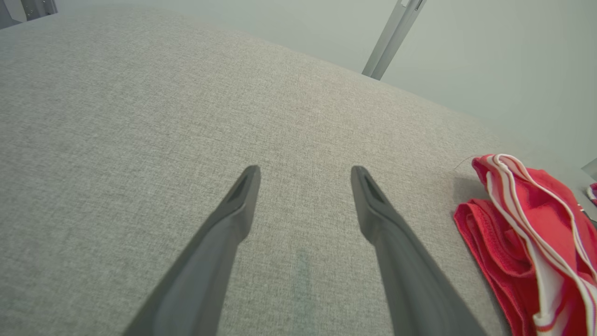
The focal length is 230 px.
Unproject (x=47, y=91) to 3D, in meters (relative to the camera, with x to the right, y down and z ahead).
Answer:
(-0.185, -0.053, 0.156)

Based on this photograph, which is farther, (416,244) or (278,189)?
(278,189)

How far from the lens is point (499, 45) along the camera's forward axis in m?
0.625

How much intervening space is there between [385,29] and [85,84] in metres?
0.679

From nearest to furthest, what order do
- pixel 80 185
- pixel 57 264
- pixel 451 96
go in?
pixel 57 264
pixel 80 185
pixel 451 96

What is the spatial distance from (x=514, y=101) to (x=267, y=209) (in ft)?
3.276

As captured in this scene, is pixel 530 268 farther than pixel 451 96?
No

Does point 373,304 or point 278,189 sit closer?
point 373,304

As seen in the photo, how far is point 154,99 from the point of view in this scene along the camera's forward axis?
0.181 metres

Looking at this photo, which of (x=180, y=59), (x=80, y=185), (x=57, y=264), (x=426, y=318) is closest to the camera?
(x=426, y=318)

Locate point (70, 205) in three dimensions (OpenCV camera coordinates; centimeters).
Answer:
(-12.2, 2.2, 11.6)

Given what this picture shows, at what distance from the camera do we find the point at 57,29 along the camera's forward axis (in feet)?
0.687

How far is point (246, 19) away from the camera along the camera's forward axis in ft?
2.020

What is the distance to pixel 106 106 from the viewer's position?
0.163 meters

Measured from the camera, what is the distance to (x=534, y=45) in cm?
61.2

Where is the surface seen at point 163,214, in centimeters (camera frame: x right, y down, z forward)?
(-7.6, 2.9, 12.7)

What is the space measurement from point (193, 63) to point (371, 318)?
264mm

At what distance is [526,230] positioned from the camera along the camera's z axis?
149 mm

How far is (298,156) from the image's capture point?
18.5 centimetres

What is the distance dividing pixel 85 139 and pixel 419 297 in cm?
19.4

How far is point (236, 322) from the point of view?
10.8 cm

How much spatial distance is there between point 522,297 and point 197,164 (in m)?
0.232

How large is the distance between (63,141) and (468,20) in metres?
0.837
